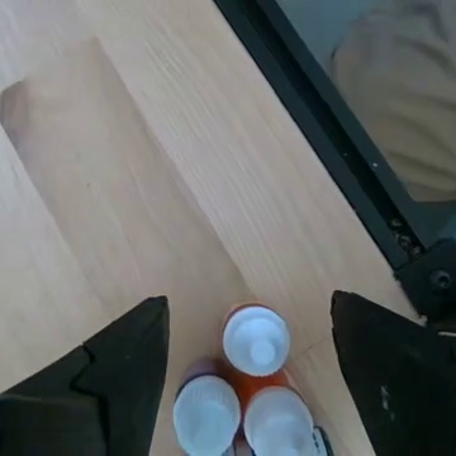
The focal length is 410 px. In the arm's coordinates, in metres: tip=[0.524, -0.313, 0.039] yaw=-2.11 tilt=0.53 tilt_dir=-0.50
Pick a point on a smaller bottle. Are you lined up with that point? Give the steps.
Smaller bottle: pixel (255, 328)
Where the gripper would land: (247, 303)
Offset right in the picture ≈ 0.001 m
Offset up in the picture ≈ -0.006 m
Picture right, in the arm's axes = (cos(yaw), sin(yaw)) = (cos(-2.11), sin(-2.11)) = (-0.513, -0.858)
Picture up, in the arm's axes = (-sin(yaw), cos(yaw)) = (0.858, -0.513)
Move = offset right × picture right + offset up × picture up = 0.001 × (-0.513, -0.858) + (-0.006) × (0.858, -0.513) = (-0.006, 0.002) m
Goal = tip + move = (0.524, -0.313) + (-0.006, 0.002) = (0.518, -0.311) m
Length of the move = √((-0.006)² + 0.002²) = 0.006 m
Lined up (within 0.02 m)? 0.006 < 0.02, so yes
